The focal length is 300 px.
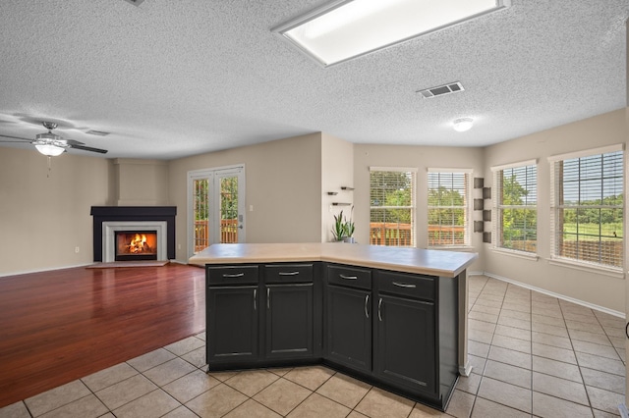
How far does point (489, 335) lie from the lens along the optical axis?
3.13 metres

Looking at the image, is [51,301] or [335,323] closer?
[335,323]

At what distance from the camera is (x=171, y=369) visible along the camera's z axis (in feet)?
7.97

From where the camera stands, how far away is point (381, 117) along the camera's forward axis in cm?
412

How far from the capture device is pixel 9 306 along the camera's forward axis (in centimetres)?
404

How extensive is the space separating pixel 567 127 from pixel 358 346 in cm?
460

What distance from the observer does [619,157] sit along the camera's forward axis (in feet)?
12.7

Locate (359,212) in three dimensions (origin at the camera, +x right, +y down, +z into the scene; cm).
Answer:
(87, 7, 583)

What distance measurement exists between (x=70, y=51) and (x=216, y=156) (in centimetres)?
412

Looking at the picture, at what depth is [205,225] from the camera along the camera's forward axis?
6832 mm

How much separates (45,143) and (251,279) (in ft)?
12.3

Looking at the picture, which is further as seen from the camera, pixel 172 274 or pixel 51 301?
pixel 172 274

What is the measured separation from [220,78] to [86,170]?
5.98m

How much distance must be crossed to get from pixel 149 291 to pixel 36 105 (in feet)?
9.42

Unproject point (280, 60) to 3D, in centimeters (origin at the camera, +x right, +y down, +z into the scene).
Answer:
(-29, -125, 253)

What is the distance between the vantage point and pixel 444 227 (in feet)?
19.7

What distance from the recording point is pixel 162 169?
7.59 m

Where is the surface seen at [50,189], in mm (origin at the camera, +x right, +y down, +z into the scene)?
(-5624, -408, 6414)

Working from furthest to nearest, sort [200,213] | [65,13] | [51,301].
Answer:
[200,213], [51,301], [65,13]

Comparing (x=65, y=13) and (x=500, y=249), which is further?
(x=500, y=249)

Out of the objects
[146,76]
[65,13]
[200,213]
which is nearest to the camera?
[65,13]

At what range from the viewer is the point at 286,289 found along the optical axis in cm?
238

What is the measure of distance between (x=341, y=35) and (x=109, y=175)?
7265mm
